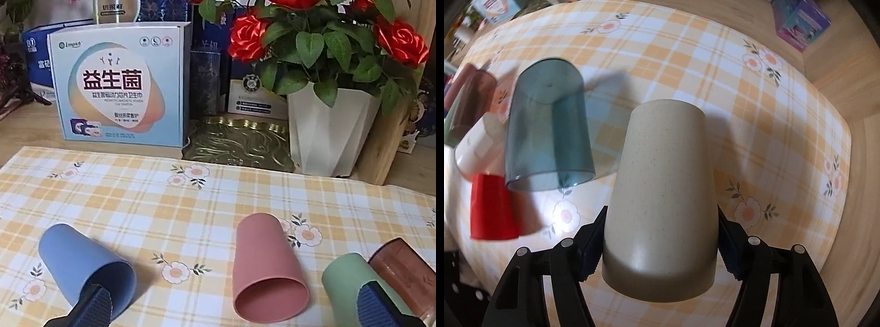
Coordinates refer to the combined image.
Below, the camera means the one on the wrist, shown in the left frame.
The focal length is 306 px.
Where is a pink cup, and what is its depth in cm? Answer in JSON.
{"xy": [267, 270], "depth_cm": 25.6}
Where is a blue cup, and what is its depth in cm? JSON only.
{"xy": [84, 265], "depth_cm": 23.8}
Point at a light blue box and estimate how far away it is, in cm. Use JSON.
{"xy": [121, 86], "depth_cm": 50.7}
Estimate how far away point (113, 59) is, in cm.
47.3
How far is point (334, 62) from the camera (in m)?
0.358
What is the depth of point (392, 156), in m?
0.450
